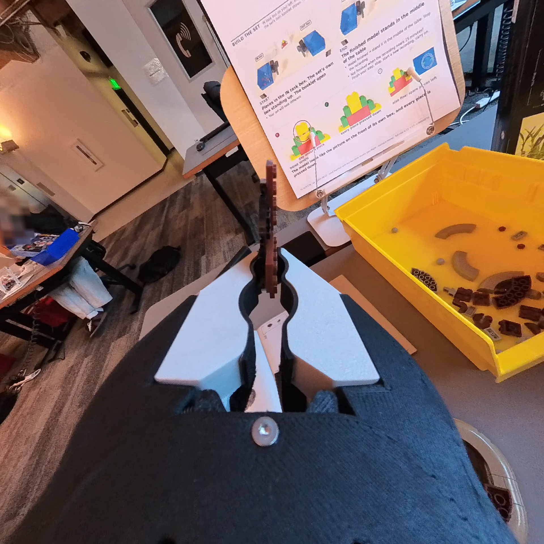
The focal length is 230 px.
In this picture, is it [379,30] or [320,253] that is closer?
[379,30]

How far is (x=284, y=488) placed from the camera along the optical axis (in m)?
0.04

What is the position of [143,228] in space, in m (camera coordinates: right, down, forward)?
(-2.139, -0.719, 3.800)

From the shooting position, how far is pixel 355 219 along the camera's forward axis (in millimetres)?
415

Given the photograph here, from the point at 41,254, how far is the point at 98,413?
230.7 centimetres

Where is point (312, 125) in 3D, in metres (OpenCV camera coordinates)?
(0.065, -0.232, 0.361)

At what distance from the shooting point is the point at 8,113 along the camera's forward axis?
195.84 inches

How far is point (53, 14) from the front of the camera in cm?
429.6

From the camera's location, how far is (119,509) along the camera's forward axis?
40 mm

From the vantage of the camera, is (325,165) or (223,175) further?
(223,175)

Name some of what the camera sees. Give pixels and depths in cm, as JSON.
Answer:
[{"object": "open booklet", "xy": [272, 323], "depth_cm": 43.0}, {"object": "wooden stand", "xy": [249, 116], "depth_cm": 35.6}, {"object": "flat brown brick assembly", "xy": [269, 223], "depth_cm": 11.1}, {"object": "yellow bin", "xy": [382, 235], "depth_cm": 44.4}]

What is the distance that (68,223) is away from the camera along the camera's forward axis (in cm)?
196.9

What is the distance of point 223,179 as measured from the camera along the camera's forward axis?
139.34 inches

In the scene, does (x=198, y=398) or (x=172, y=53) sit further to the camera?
(x=172, y=53)

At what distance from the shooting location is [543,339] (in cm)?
21.5

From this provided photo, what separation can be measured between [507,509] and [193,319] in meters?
0.29

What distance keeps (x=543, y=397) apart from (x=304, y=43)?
20.01 inches

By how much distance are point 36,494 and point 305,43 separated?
2.40 m
